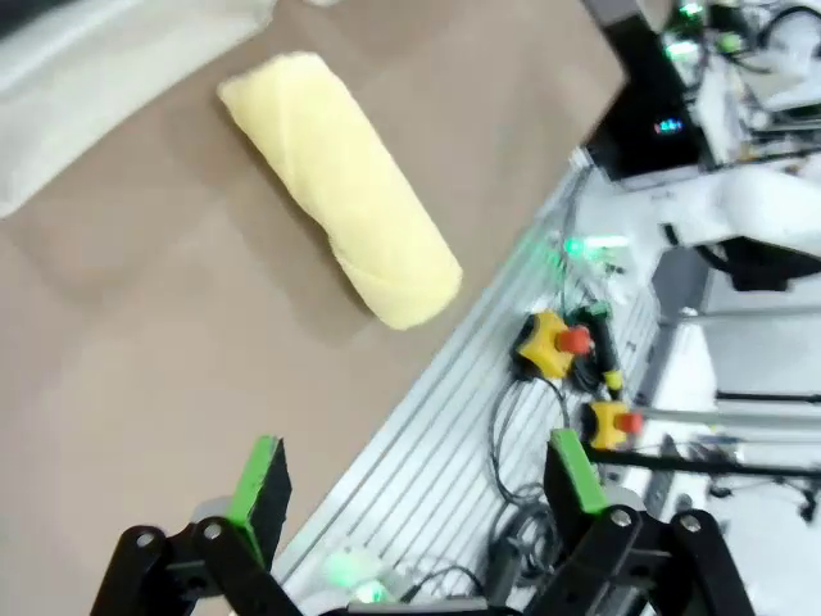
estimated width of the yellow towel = 7.1 cm
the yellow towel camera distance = 28.4 cm
